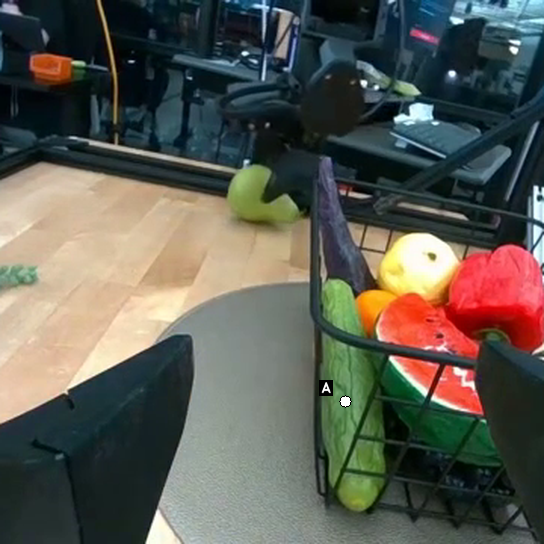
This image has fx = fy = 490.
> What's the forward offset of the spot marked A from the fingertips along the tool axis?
16.2 centimetres or so.
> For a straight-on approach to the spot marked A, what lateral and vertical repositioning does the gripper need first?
Roughly 2.2 centimetres right and 12.0 centimetres down.
